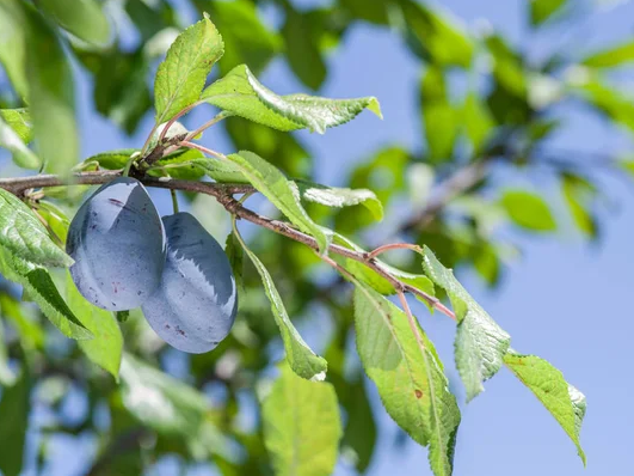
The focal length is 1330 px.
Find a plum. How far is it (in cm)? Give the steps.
Position in the image: (192, 288)
Opposite edges: (190, 214), (194, 352)
Apparent size = sqrt((194 - 190)**2 + (352 - 214)**2) = 138 px
Physical size ~ 4.2 cm
Depth = focal length * physical size / apparent size = 1330 * 4.2 / 138 = 40.5 cm
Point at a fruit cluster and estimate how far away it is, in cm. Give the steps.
Position in the image: (153, 266)
Opposite edges: (80, 207), (229, 329)
Apparent size = sqrt((229 - 80)**2 + (329 - 207)**2) = 193 px
Physical size ~ 5.8 cm
Depth = focal length * physical size / apparent size = 1330 * 5.8 / 193 = 40.0 cm
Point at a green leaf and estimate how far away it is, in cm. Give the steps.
Position in the image: (406, 376)
Opposite edges: (358, 282), (451, 471)
Apparent size = sqrt((451 - 358)**2 + (471 - 282)**2) = 211 px
Physical size ~ 6.7 cm
Depth = focal length * physical size / apparent size = 1330 * 6.7 / 211 = 42.2 cm
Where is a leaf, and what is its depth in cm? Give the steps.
Position in the image: (283, 108)
Opposite edges: (204, 91), (381, 117)
Apparent size = sqrt((381 - 204)**2 + (117 - 91)**2) = 179 px
Physical size ~ 5.2 cm
Depth = focal length * physical size / apparent size = 1330 * 5.2 / 179 = 38.6 cm
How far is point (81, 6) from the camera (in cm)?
28.2
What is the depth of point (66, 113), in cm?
27.6
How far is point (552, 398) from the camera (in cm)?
39.8
